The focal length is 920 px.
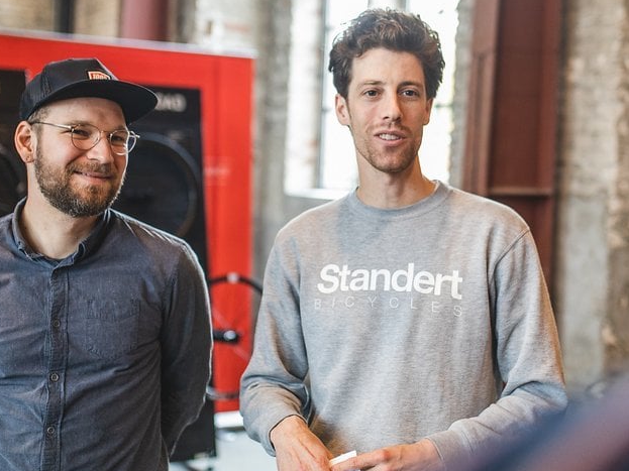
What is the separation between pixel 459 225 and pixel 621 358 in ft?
10.8

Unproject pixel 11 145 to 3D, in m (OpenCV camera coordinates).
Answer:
(-1.38, -0.41, 4.30)

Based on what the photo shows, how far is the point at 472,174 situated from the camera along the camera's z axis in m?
5.31

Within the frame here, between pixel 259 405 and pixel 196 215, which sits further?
pixel 196 215

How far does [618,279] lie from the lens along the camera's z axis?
15.7 ft

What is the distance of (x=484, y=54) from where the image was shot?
5174 mm

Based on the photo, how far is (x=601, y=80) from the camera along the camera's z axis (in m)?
4.83

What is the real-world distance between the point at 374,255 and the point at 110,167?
2.23ft

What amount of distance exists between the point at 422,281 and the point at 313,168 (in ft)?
21.0

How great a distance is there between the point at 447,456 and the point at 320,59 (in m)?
6.77

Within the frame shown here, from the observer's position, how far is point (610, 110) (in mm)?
4765

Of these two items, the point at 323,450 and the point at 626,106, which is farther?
the point at 626,106

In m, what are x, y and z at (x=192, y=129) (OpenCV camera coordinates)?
(-0.65, -0.57, 4.99)

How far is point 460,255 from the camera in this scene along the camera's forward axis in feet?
5.82

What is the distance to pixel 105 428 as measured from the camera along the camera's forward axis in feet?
6.66

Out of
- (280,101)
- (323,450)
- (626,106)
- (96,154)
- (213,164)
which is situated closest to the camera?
(323,450)

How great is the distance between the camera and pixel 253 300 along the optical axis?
700 centimetres

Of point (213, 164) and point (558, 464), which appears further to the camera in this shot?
point (213, 164)

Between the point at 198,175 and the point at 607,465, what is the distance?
4.54 metres

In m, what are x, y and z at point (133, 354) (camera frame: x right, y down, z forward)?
(-0.40, 0.26, 2.08)

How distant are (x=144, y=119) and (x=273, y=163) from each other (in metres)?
3.31

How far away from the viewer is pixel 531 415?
64.5 inches

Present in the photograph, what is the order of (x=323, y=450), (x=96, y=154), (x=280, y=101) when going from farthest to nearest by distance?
(x=280, y=101) > (x=96, y=154) > (x=323, y=450)
